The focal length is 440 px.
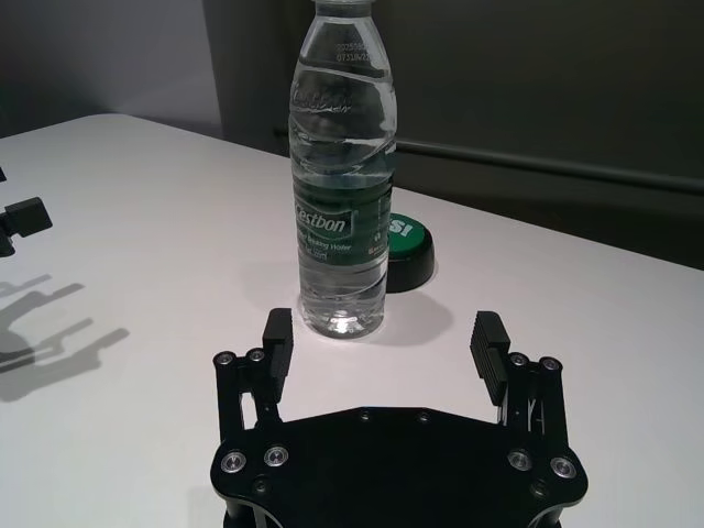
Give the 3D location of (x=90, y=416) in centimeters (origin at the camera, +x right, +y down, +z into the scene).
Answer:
(-15.9, 8.9, 25.8)

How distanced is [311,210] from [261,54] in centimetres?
57.7

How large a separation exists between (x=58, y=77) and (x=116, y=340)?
70.6cm

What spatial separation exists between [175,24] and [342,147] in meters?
0.554

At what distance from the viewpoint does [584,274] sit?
1.272 feet

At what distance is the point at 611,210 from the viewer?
0.897 meters

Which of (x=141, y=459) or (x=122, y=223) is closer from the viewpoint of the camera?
(x=141, y=459)

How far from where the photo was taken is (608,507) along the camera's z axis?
222 mm

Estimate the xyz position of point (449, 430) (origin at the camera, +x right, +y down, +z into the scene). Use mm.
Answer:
(24, 41, 108)

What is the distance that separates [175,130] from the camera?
27.05 inches

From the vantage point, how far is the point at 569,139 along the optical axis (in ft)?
2.747

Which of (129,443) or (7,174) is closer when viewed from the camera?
(129,443)

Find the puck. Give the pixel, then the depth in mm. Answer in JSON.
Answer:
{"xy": [409, 248], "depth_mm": 353}

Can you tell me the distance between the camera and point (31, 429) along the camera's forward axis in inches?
9.85

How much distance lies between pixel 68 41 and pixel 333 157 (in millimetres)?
746

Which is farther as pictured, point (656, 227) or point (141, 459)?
point (656, 227)

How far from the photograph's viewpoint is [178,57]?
2.148 feet

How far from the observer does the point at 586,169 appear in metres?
0.705

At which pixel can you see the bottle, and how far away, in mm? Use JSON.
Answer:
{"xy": [342, 187], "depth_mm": 241}
